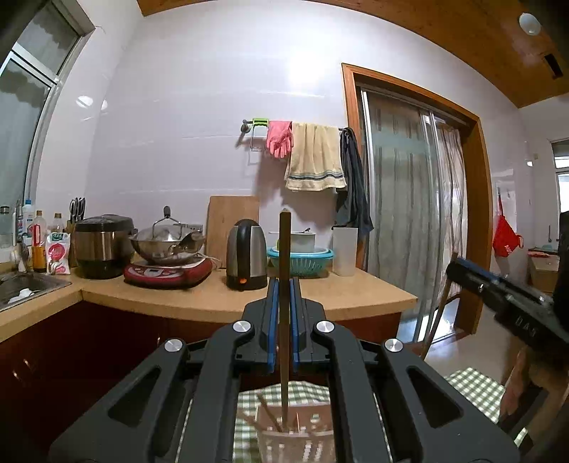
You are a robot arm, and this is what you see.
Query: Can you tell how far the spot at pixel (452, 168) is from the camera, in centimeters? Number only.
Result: 153.7
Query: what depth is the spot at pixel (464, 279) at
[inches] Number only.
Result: 5.1
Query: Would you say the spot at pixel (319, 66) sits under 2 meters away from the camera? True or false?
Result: true
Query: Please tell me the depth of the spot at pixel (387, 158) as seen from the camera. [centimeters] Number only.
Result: 145.9
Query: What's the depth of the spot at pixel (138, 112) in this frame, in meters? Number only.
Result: 1.004
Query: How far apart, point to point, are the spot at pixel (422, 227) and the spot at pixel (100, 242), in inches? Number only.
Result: 78.2
